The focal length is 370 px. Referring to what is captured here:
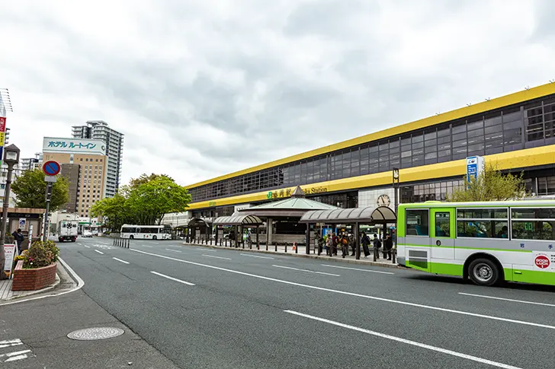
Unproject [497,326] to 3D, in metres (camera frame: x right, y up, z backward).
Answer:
(3.99, -2.58, -6.69)

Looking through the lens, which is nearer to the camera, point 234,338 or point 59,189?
point 234,338

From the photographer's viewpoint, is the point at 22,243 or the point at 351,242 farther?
the point at 351,242

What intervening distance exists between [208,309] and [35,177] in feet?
169

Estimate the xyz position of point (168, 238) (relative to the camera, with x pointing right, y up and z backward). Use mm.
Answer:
(-20734, -10331, -70312)

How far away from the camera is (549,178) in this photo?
27.3 metres

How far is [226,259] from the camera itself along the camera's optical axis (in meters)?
21.5

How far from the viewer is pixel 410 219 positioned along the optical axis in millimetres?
14547

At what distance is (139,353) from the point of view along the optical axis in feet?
16.8

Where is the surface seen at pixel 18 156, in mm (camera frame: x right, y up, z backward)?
(-8694, 948, -12375)

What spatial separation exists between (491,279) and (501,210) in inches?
92.5

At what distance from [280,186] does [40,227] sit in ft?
109

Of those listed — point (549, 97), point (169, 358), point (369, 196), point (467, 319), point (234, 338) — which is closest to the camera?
point (169, 358)

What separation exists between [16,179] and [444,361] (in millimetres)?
60411

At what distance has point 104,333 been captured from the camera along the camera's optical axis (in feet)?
20.1

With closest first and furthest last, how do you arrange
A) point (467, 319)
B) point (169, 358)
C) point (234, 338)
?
point (169, 358)
point (234, 338)
point (467, 319)

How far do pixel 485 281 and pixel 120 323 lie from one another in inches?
448

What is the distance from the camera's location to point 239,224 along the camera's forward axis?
128 feet

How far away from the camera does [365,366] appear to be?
4.62 metres

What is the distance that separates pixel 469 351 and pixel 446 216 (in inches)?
357

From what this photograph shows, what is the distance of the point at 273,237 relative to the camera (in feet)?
146

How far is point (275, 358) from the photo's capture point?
4.87 meters

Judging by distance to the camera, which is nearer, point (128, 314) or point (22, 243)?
point (128, 314)
